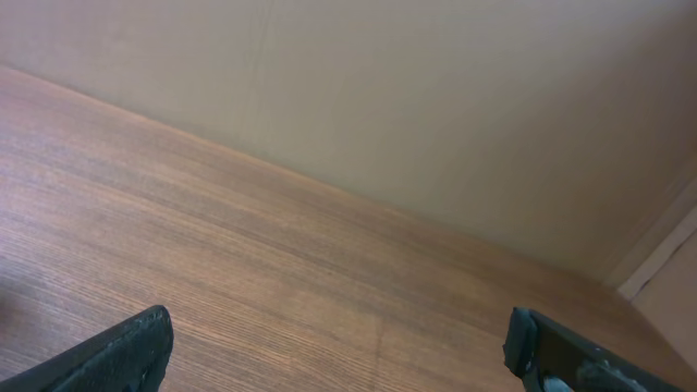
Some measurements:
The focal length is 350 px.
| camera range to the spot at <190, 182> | 19.1 inches. |
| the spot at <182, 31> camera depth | 22.4 inches. |
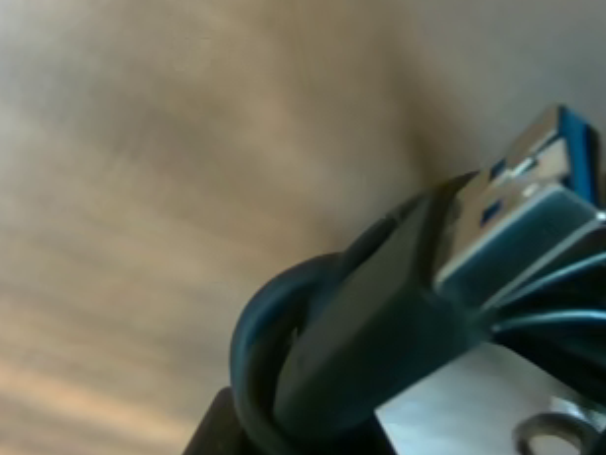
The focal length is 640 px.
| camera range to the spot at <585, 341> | 3.4 inches. |
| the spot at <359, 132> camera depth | 4.8 inches. |
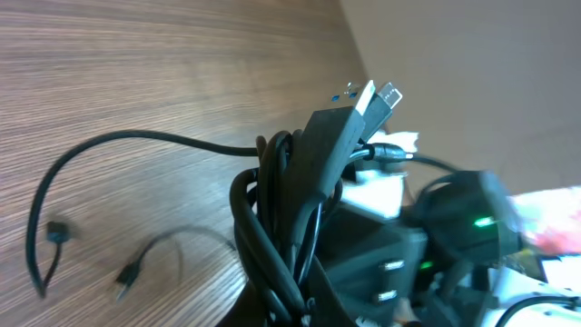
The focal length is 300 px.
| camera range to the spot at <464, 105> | 27.8 inches. |
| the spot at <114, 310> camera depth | 9.8 inches. |
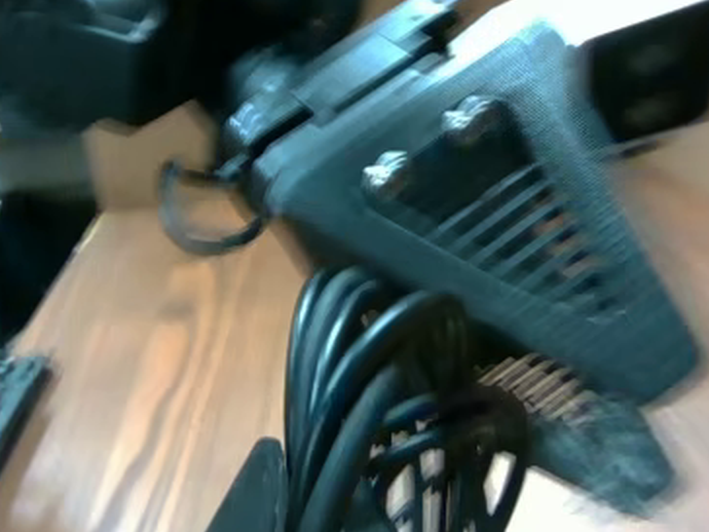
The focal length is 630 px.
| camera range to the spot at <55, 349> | 24.0 inches. |
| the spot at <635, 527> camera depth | 15.3 inches. |
